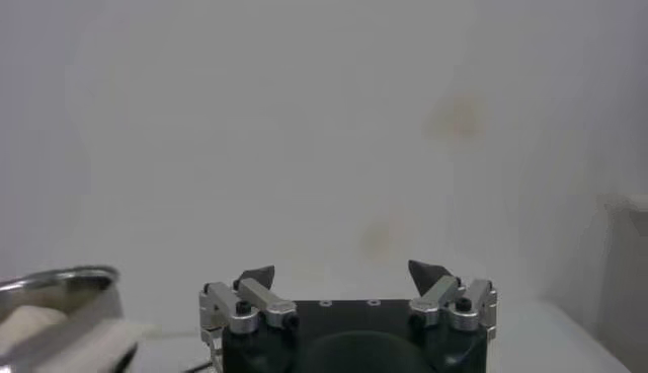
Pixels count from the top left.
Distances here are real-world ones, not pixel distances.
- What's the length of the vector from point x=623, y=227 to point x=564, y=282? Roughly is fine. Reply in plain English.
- Roughly 119 millimetres.
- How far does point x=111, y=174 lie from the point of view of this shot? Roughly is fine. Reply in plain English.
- The depth is 597 millimetres.
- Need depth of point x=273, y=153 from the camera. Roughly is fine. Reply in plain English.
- Approximately 548 millimetres.
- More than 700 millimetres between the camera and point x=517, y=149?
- no
